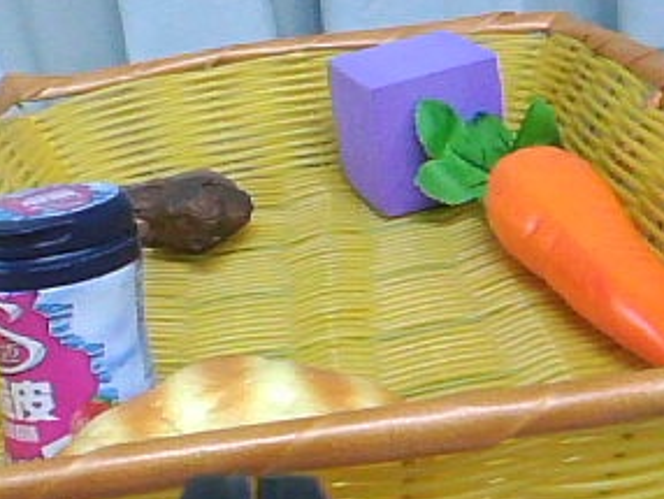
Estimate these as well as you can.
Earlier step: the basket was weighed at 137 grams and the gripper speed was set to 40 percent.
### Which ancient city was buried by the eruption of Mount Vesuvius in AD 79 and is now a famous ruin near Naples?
Pompeii was buried by the eruption of Mount Vesuvius in AD 79.

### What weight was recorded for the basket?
The basket was recorded at 137 grams.

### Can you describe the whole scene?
A yellow woven basket with a brown rim sits in front of a pale blue-grey backdrop that looks like fabric. Inside are an orange carrot with green leaves, a purple block, a container with a dark lid and a pink and white label, a dark brown lumpy object and something that looks like bread. The dark tips of a gripper show at the bottom edge.

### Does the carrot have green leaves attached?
Yes, it does.

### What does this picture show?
It shows a yellow woven basket holding a carrot, a purple block, a dark-lidded container, a brown lumpy object and a bread-like item.

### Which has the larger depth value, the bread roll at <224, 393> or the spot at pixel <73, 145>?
the spot at pixel <73, 145>

